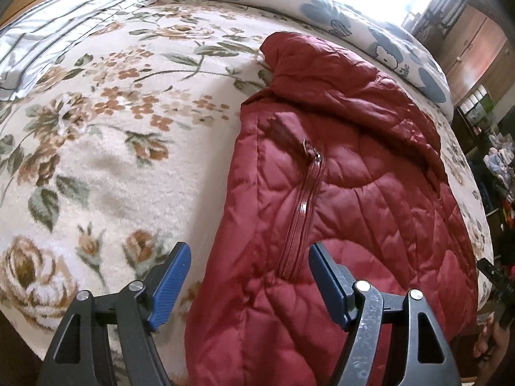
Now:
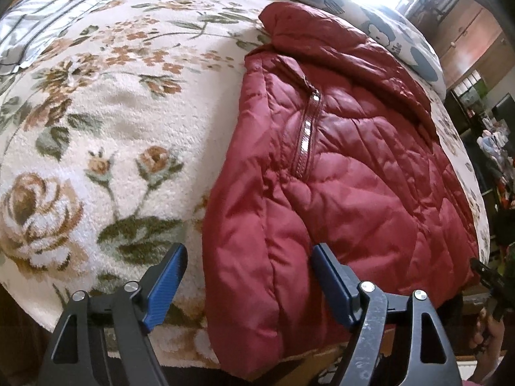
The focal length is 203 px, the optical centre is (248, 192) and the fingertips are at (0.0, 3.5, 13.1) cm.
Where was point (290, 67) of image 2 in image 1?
[289, 128]
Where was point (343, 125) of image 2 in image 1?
[344, 200]
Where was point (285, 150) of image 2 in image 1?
[273, 251]
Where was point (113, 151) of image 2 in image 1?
[101, 228]
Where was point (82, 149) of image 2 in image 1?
[71, 222]
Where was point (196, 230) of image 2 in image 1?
[182, 323]
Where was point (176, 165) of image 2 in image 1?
[162, 255]
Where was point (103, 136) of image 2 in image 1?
[90, 207]
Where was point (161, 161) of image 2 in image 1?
[147, 249]
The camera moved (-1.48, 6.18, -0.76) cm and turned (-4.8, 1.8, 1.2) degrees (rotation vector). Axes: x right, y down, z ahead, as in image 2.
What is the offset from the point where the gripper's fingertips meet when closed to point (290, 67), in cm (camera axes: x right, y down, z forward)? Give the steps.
Same point in image 1: (289, 128)
Lens distortion: too large to triangulate
Estimated depth ≈ 19.3 cm
Right of the camera ≈ 4.7 cm
Down from the camera ≈ -14.0 cm
Offset = (right, down, depth) - fingertips = (4.7, -14.0, 19.3) - (0.0, 3.5, 13.1) = (4.7, -17.5, 6.2) cm
Would the fingertips close on that exact spot? no
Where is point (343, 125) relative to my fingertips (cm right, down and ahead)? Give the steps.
Same point in image 1: (344, 200)
Lens distortion: too large to triangulate
Estimated depth ≈ 18.9 cm
Right of the camera ≈ 10.1 cm
Down from the camera ≈ -7.1 cm
Offset = (right, down, depth) - fingertips = (10.1, -7.1, 18.9) - (0.0, 3.5, 13.1) = (10.1, -10.6, 5.8) cm
Would the fingertips close on that exact spot? no
